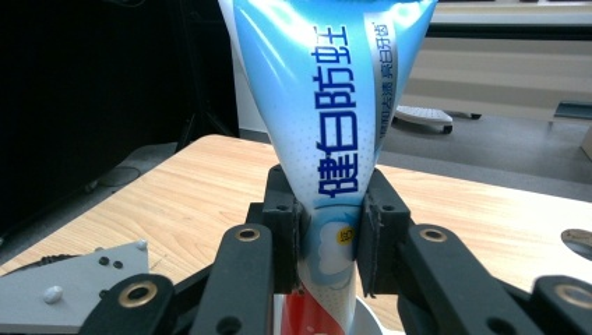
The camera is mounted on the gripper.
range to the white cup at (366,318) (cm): 15
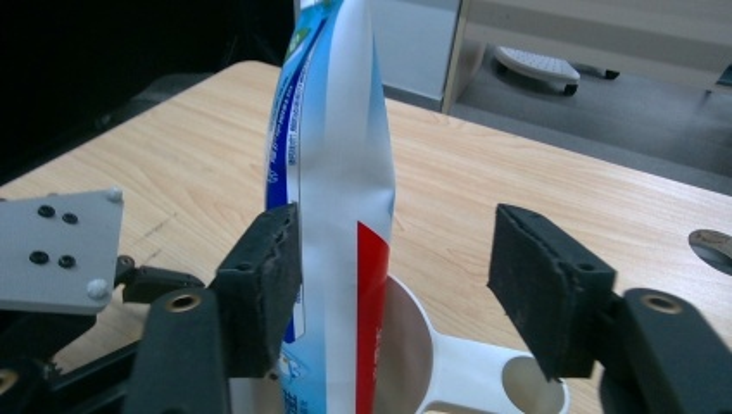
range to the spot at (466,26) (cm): 134
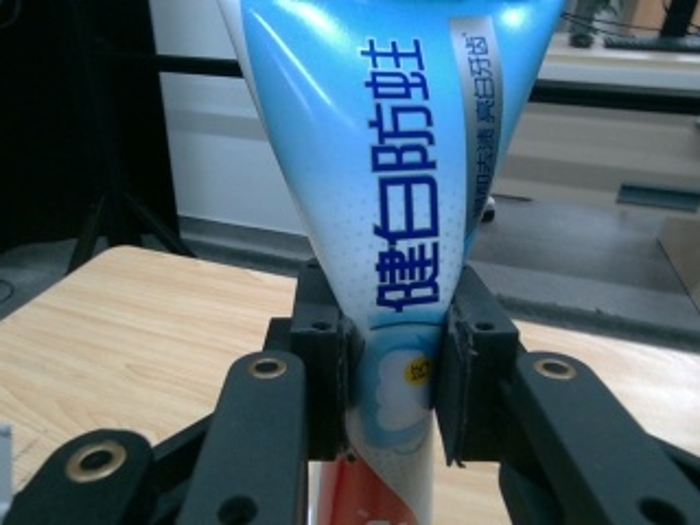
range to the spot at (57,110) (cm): 140
